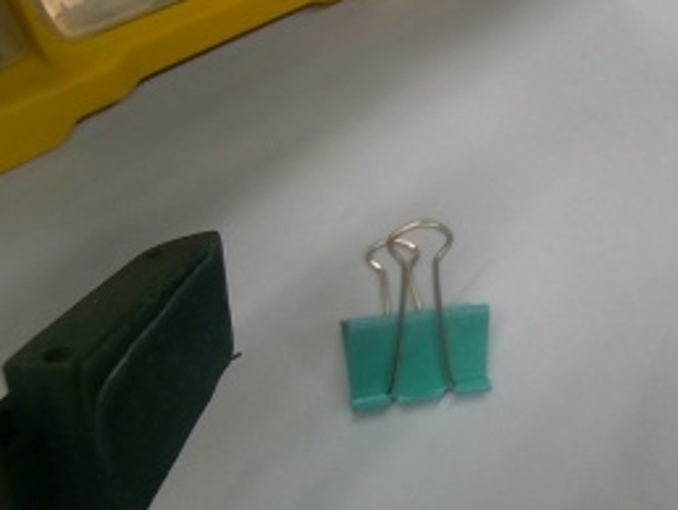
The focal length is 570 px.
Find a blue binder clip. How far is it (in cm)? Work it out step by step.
Location: (413, 350)
Edges: (343, 320), (476, 305)
Apparent size = sqrt((476 - 343)^2 + (320 - 305)^2) = 134 px
Actual size: about 3.9 cm
Distance from the camera = focal length * actual size / apparent size = 570 * 3.9 / 134 = 16.6 cm
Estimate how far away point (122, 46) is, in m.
0.186
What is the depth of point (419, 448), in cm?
16.3
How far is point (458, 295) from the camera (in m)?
0.190
